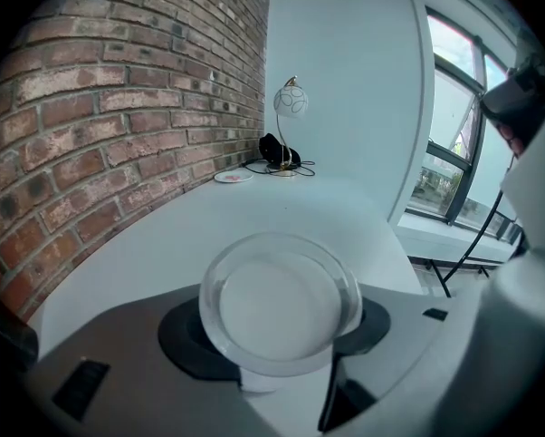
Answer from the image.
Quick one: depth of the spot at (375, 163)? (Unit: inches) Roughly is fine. 30
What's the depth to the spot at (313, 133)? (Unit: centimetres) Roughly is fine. 78
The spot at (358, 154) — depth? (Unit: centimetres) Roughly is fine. 77
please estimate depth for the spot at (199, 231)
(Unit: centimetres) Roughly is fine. 25
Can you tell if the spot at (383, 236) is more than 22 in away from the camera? No
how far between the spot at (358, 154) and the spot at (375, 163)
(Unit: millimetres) 143
